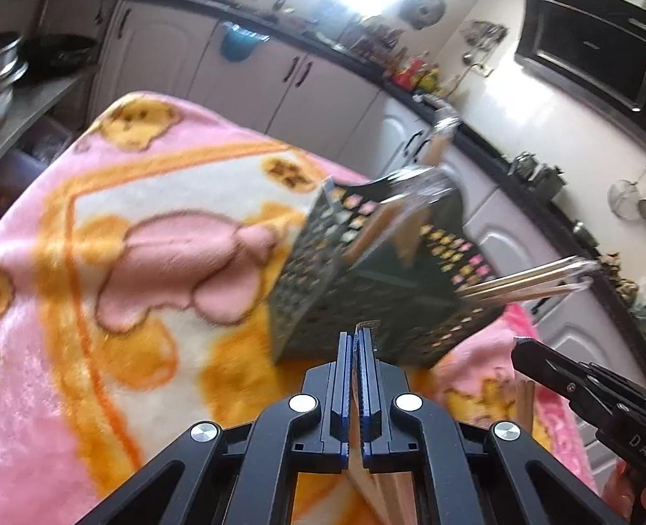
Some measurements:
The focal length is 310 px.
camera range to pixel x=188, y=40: 91 centimeters.
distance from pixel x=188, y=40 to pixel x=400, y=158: 100 centimeters.
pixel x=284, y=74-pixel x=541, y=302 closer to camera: Pixel x=541, y=302.
